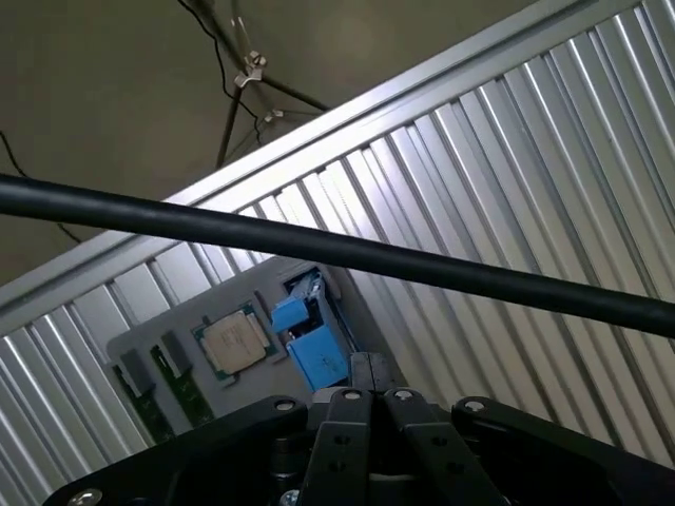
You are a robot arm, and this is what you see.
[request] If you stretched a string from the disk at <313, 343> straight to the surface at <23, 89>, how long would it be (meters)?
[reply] 1.437 meters
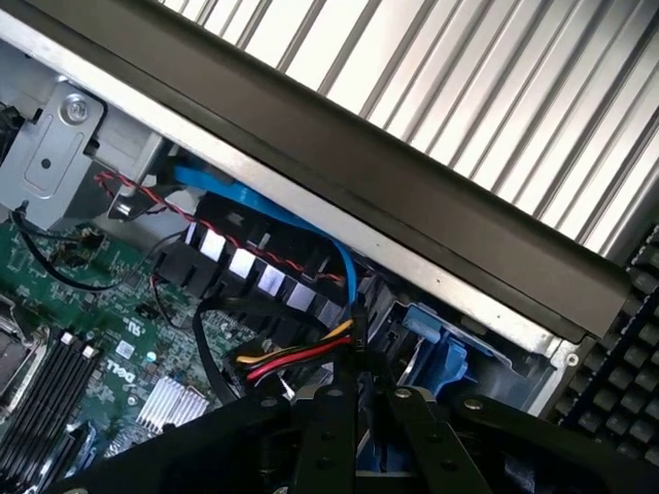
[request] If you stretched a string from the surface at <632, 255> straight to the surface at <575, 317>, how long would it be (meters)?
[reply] 0.199 meters
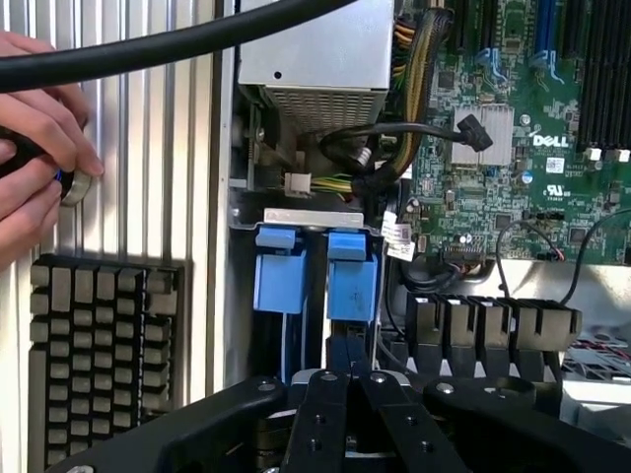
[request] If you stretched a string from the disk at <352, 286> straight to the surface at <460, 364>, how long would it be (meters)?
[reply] 0.109 meters
